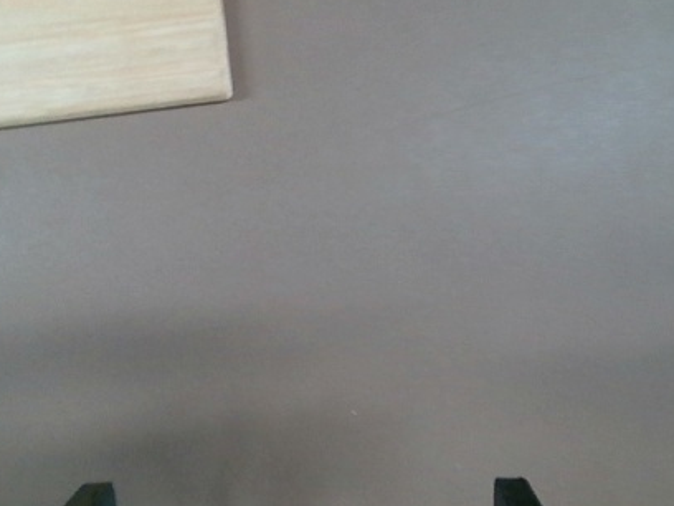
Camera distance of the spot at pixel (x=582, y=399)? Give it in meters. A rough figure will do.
Estimated at 0.37 meters.
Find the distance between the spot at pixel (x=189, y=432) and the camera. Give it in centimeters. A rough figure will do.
It's about 37 centimeters away.
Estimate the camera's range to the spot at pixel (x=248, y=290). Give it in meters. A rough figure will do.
0.37 meters, roughly.
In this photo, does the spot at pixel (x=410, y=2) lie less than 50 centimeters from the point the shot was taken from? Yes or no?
yes
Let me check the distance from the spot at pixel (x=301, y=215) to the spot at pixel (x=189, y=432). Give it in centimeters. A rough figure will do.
Straight line: 14 centimeters.
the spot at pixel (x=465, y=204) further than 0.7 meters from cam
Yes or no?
no
